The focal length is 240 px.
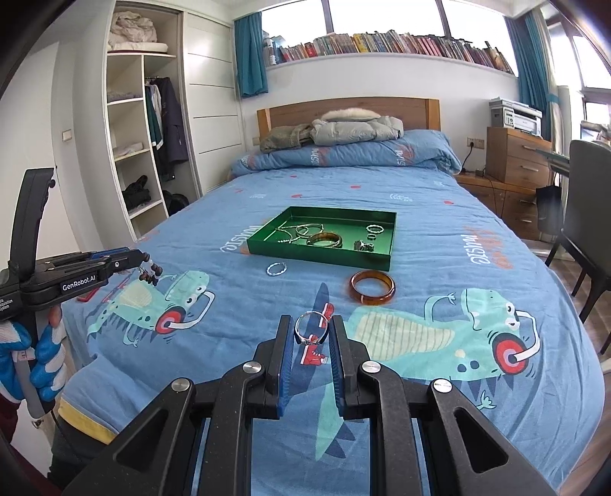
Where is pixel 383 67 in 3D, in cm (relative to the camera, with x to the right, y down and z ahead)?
(58.6, -156.7, 136.2)

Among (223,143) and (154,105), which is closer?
(154,105)

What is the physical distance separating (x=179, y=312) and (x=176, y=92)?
5.773 feet

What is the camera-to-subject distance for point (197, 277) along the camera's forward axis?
459 millimetres

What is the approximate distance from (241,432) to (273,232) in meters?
0.559

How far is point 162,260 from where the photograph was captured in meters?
0.555

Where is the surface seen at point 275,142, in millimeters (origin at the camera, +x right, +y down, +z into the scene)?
(-245, -804, 1456)

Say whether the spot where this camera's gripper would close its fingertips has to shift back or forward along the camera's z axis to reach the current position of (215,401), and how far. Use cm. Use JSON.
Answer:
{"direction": "back", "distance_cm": 7.4}

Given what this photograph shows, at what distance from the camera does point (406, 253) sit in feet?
1.476

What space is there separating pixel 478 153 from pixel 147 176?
8.494 feet

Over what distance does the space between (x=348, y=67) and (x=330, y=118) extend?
0.628 m

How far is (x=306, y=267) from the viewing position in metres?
0.438

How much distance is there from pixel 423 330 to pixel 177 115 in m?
1.876

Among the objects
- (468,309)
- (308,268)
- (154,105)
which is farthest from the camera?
(154,105)

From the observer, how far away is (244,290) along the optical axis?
40.9 centimetres

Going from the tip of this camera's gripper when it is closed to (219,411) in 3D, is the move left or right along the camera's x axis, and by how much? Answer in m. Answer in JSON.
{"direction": "left", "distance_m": 0.026}

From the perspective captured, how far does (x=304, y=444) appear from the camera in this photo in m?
0.192

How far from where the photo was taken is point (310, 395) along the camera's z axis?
231 millimetres

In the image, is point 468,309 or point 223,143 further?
point 223,143

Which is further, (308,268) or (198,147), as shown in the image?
(198,147)

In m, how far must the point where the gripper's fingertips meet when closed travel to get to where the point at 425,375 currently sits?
0.191

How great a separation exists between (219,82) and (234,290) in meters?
2.066

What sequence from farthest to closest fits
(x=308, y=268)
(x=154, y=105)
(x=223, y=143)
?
(x=223, y=143), (x=154, y=105), (x=308, y=268)

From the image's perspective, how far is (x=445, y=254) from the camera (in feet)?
1.404

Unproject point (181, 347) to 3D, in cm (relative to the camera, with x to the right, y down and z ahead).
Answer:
(-19.9, 13.4, 30.5)

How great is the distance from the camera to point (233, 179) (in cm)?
151.1

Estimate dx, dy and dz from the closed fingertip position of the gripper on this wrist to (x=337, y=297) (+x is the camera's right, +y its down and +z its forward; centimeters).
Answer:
(4.0, 2.1, 23.1)
